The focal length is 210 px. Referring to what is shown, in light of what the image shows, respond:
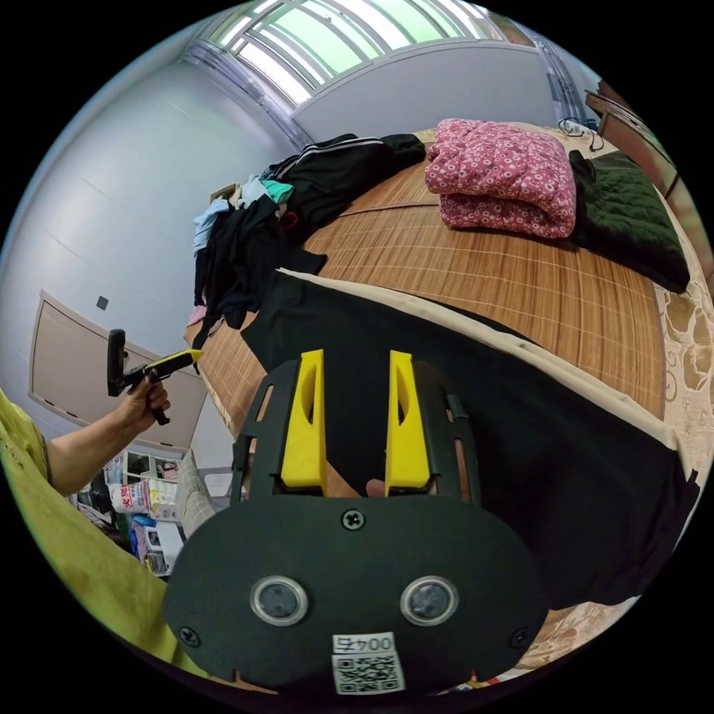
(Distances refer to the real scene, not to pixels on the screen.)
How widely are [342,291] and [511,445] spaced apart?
39.8cm

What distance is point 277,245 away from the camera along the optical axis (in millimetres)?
582

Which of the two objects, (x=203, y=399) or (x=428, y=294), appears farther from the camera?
(x=203, y=399)

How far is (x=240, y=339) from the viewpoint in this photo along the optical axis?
25.39 inches

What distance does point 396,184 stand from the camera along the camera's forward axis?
53.1 cm

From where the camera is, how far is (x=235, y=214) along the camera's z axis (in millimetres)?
570

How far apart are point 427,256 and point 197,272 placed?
3.130 feet

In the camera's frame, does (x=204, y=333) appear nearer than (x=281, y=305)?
No

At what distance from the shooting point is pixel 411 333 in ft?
1.037

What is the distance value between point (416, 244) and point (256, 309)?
0.550 meters

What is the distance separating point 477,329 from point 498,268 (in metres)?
0.149

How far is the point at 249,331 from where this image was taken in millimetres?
606

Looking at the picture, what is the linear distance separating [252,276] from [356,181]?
50.2 cm

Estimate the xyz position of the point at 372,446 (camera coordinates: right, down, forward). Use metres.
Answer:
(0.025, 0.122, 0.290)

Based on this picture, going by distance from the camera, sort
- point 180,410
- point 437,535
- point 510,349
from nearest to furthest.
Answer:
point 437,535
point 510,349
point 180,410

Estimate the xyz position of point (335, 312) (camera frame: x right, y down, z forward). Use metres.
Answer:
(-0.042, -0.105, 0.424)

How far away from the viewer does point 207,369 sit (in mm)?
741

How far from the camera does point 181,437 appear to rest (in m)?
1.952

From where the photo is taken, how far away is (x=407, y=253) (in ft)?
1.313

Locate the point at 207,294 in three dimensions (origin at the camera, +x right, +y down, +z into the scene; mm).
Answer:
(-678, -314, 772)

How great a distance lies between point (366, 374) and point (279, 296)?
0.390 meters

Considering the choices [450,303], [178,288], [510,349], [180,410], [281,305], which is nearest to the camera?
[510,349]

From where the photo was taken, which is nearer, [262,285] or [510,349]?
[510,349]
